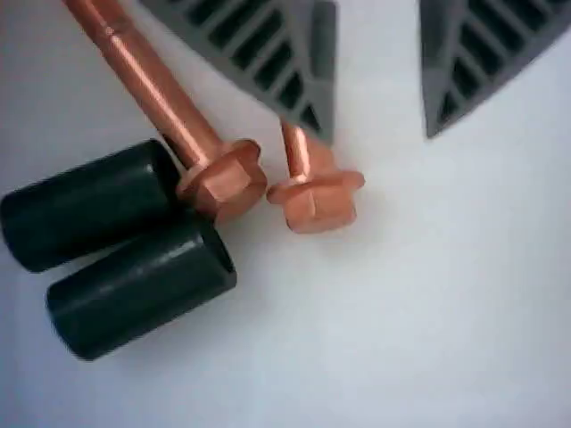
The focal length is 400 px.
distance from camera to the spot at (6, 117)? 202 mm, roughly.
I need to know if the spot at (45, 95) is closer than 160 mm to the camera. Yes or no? no
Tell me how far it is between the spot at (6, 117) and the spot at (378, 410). They're about 240 mm apart.
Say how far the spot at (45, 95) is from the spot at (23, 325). Around 116 mm, point to point.
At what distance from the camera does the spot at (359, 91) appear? The camera is 208 mm from the spot at (359, 91).
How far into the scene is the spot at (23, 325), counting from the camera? Close to 205 mm.
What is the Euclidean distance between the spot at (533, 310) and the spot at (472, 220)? Approximately 57 mm.
